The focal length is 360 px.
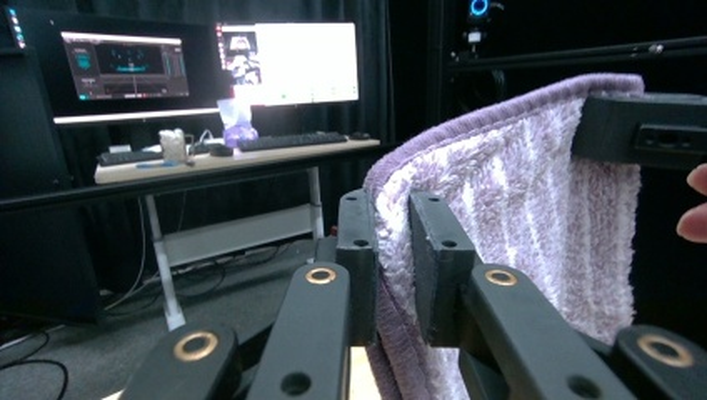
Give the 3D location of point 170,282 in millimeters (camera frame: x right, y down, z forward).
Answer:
(-775, 347, 1525)

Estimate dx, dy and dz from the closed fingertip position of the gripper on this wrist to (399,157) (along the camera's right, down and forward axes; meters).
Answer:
(0.005, -0.021, 0.000)

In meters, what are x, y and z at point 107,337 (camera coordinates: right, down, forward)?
(-1.031, 0.573, 1.502)

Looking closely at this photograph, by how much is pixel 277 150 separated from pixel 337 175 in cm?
103.6

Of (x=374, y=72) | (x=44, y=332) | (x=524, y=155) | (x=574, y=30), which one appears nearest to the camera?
(x=524, y=155)

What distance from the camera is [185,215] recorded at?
183.6cm

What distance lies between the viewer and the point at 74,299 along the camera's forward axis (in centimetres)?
135.7

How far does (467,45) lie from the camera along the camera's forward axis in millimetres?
1394

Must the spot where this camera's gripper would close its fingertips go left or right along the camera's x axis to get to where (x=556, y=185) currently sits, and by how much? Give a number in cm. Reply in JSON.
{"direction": "right", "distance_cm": 7.4}

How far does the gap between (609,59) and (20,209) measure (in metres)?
1.57

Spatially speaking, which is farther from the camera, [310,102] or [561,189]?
[310,102]

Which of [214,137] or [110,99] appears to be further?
[214,137]

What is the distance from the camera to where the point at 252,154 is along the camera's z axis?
132.3 centimetres

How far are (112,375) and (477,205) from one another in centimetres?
160.2

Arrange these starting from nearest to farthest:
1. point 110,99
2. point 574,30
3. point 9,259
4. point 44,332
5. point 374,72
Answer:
point 574,30 < point 110,99 < point 9,259 < point 44,332 < point 374,72

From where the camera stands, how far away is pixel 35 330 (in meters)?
1.56

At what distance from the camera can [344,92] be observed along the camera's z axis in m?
1.72

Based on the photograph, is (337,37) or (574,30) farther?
(337,37)

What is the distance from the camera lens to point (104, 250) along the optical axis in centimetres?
171.5

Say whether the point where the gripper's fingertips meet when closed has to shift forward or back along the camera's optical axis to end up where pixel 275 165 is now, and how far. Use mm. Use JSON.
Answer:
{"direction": "forward", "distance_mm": 1041}

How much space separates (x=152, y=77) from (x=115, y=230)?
0.80 metres

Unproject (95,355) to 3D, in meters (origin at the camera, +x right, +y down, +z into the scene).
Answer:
(-1.002, 0.603, 1.394)

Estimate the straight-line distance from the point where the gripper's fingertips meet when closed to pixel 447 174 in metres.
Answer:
0.03

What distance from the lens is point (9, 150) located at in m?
1.23

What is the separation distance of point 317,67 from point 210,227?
87.7 cm

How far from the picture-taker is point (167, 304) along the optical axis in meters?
1.53

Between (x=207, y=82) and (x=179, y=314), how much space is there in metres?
0.99
